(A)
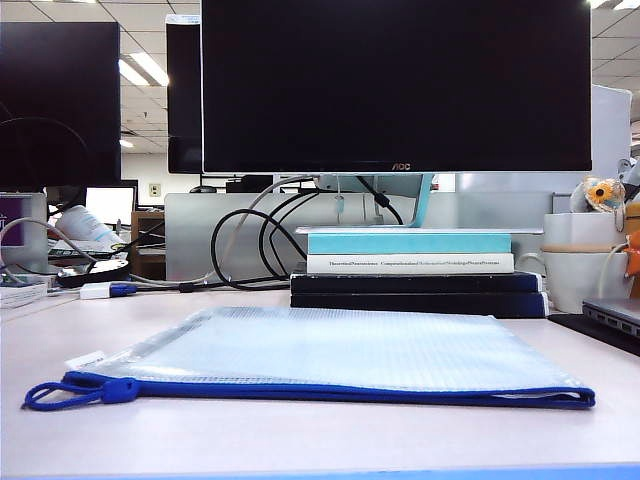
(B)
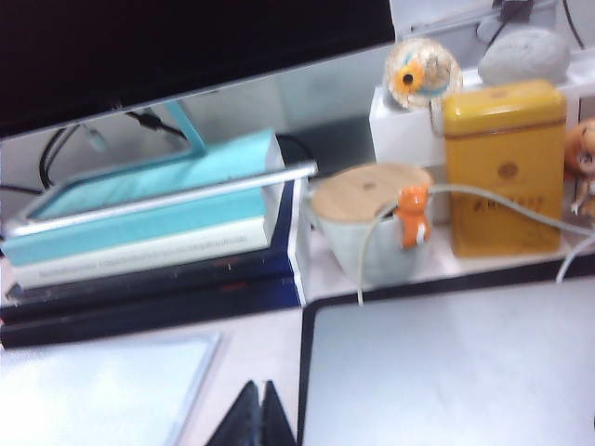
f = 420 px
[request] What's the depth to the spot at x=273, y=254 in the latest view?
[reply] 36.3 cm
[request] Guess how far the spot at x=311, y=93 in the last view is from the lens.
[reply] 55.7 cm
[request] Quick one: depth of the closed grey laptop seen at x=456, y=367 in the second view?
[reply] 24.5 cm
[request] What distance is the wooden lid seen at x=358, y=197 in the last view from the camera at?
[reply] 35.1 cm
